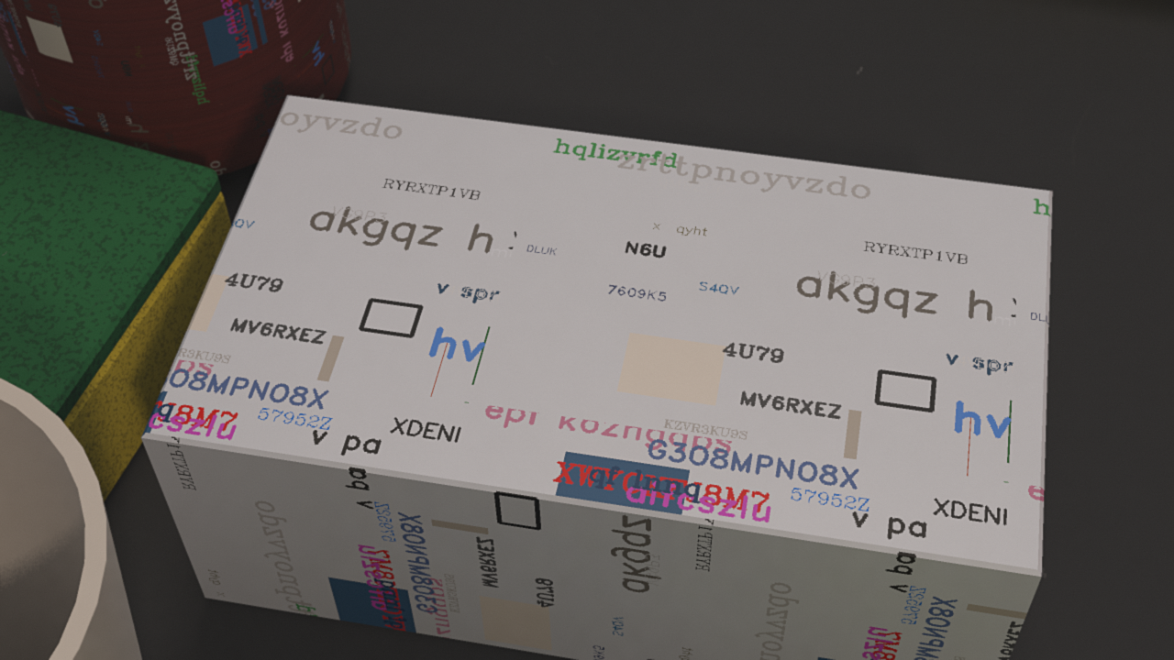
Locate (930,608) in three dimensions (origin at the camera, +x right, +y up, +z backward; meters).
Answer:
(0.062, -0.050, -0.303)

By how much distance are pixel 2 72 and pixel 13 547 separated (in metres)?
0.213

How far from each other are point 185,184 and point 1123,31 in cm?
25.6

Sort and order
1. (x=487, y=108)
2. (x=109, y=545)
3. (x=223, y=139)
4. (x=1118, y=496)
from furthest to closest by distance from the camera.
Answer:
1. (x=487, y=108)
2. (x=223, y=139)
3. (x=1118, y=496)
4. (x=109, y=545)

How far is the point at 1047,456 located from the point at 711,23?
160 mm

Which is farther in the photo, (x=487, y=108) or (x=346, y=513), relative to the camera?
(x=487, y=108)

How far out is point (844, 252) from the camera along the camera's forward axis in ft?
1.089

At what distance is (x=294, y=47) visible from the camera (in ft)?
1.351

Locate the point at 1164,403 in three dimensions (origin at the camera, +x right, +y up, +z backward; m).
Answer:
(0.132, -0.017, -0.384)

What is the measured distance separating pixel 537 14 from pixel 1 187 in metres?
0.159

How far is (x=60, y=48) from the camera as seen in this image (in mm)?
391

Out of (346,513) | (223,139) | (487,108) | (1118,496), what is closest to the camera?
(346,513)

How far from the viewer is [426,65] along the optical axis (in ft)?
1.498

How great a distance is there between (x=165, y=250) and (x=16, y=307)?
0.033 metres

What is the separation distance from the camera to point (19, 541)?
282 millimetres

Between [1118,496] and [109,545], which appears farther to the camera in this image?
[1118,496]

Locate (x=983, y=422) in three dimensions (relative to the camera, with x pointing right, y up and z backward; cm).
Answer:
(7.3, -1.7, -30.6)

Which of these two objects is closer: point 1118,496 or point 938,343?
point 938,343

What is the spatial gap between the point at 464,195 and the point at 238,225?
46 mm

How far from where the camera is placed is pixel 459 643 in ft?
1.145

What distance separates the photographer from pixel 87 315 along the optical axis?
354 mm

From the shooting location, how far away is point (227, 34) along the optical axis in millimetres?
393

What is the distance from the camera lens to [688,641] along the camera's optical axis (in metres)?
0.330
